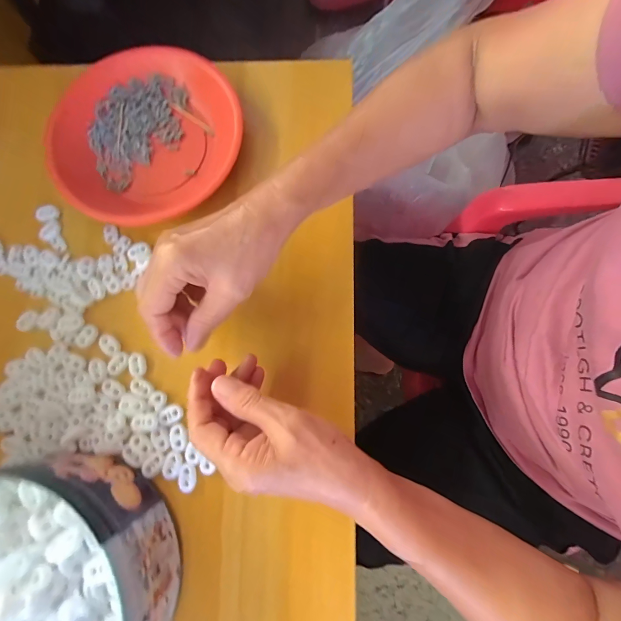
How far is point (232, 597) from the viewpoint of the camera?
0.271 meters

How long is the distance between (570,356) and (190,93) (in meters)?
0.443

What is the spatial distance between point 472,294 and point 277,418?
0.301 metres

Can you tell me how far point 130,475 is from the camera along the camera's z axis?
0.274 meters

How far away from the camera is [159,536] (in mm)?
252

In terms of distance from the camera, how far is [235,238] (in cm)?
21.8

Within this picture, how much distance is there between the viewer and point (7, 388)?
29.8 centimetres

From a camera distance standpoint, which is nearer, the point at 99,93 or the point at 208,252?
the point at 208,252

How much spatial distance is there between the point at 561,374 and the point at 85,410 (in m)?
0.412

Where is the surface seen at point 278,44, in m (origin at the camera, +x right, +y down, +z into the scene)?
(-0.138, -1.154, 1.402)

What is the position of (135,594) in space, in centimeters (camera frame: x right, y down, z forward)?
(-11.5, 18.7, 21.3)

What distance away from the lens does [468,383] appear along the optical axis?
398mm

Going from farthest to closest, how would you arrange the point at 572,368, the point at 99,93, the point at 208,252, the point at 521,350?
1. the point at 99,93
2. the point at 521,350
3. the point at 572,368
4. the point at 208,252

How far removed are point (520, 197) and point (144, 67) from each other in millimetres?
442

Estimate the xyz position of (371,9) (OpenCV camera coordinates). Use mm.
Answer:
(209, -1033, 1108)

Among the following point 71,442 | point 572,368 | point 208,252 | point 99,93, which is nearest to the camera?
point 208,252

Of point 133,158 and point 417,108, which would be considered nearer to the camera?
point 417,108

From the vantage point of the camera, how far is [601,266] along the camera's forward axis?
0.216 meters

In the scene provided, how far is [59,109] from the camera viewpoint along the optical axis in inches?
12.70

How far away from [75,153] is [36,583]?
36.1 cm

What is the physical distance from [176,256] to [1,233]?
274 mm

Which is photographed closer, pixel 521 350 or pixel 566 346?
pixel 566 346

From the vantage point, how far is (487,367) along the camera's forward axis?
14.39 inches
